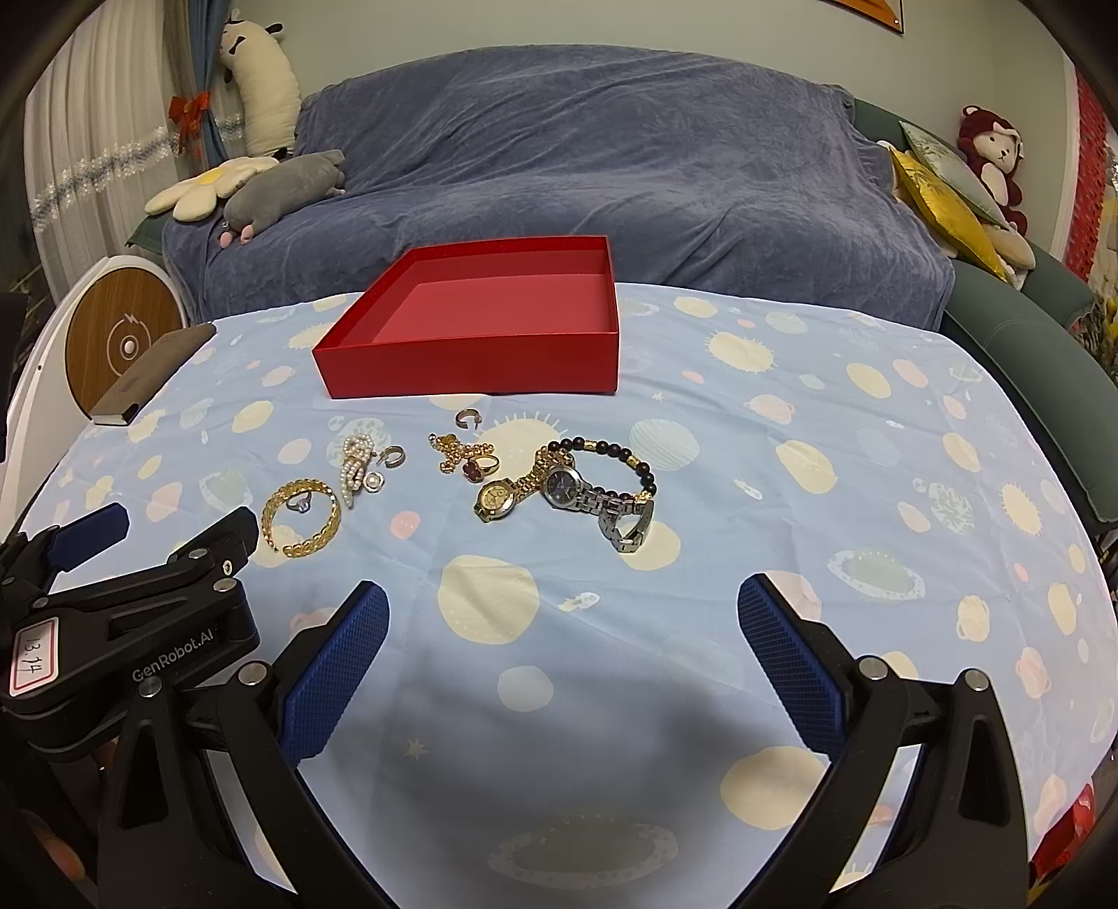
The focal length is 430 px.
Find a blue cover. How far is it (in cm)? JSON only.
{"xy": [720, 175], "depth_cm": 92.9}
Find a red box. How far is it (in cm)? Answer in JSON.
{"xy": [495, 317], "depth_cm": 41.0}
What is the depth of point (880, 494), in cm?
23.7
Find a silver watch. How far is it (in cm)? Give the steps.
Position in the image: (564, 487)
Edges: (541, 487), (647, 530)
Apparent span = √((647 − 541)² + (530 − 487)²) = 114 px
Actual span ≈ 6.7 cm
Distance from the camera = focal length × actual span ÷ apparent span = 430 × 6.7 ÷ 114 = 25.3 cm
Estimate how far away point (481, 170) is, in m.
1.018
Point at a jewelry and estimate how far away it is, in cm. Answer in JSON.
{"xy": [498, 496], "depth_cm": 24.5}
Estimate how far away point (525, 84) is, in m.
0.939
